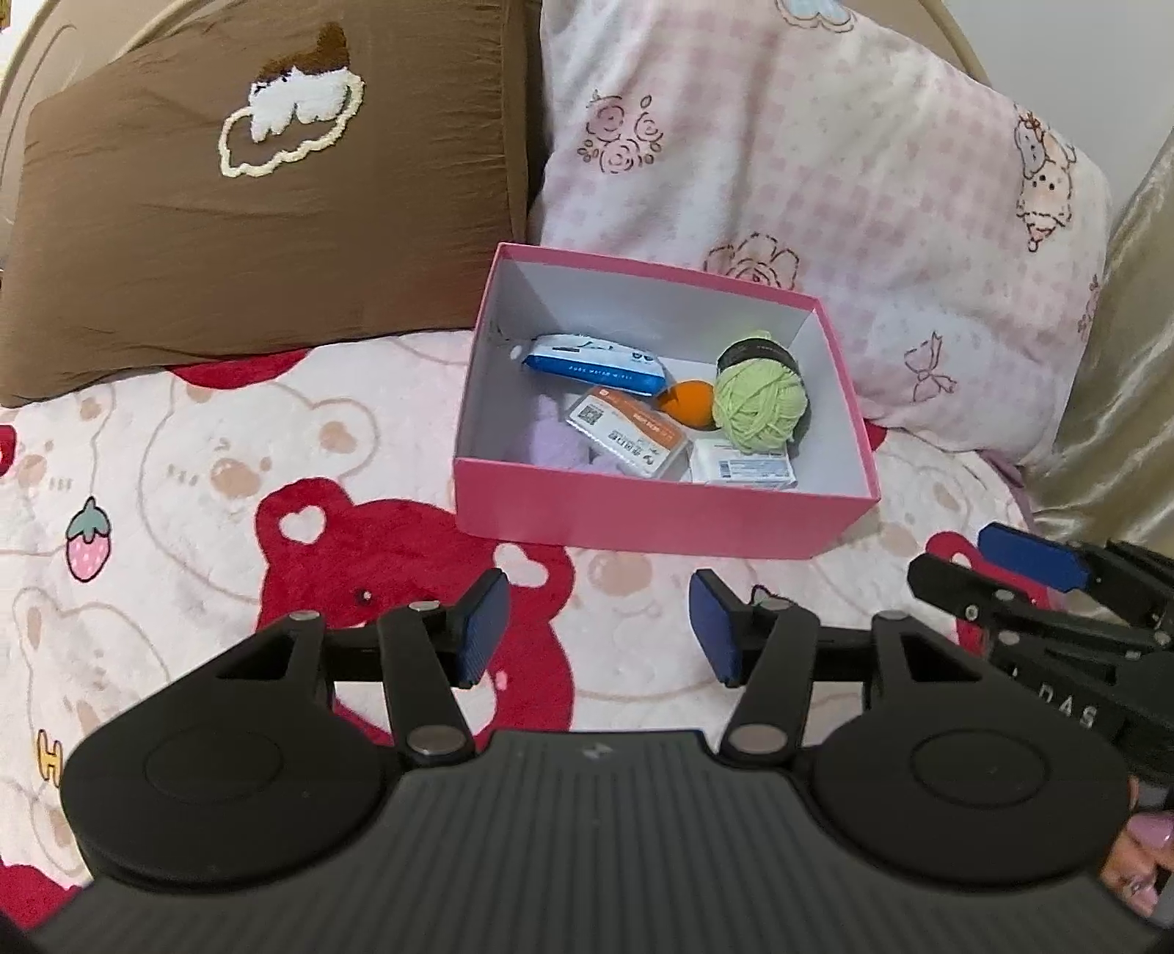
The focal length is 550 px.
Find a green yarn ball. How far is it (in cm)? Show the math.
Position in the image: (760, 398)
Edge pixels: (760, 358), (760, 453)
Size in the image = 453 - 358 = 95 px
Actual size: about 7.6 cm
Depth = focal length * actual size / size in the image = 550 * 7.6 / 95 = 44.0 cm
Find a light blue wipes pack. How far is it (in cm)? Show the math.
Position in the image: (588, 359)
Edge pixels: (531, 345), (666, 379)
Size in the image = sqrt((666 - 531)^2 + (379 - 345)^2) = 139 px
Actual size: about 11.1 cm
Depth = focal length * actual size / size in the image = 550 * 11.1 / 139 = 43.9 cm
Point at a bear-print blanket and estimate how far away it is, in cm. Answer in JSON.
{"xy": [173, 511], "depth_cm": 34.8}
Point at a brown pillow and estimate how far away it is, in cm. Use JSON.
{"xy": [156, 249], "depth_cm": 34.8}
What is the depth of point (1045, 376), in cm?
45.1
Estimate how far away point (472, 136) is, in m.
0.375
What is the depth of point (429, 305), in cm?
45.7
